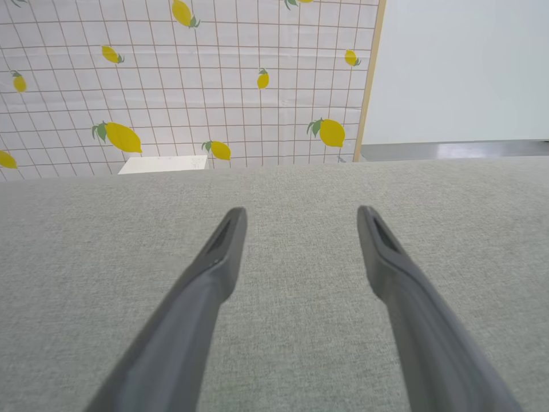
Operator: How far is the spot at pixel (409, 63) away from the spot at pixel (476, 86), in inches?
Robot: about 11.9 inches
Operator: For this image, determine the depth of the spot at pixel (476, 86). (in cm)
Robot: about 97.2 centimeters
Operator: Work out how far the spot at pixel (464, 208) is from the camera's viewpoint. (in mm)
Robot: about 257 millimeters
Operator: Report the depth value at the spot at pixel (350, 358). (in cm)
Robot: about 14.7 centimeters
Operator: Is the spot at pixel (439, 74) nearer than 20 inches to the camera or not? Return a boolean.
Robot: false
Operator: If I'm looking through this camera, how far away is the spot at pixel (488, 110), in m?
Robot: about 1.032 meters
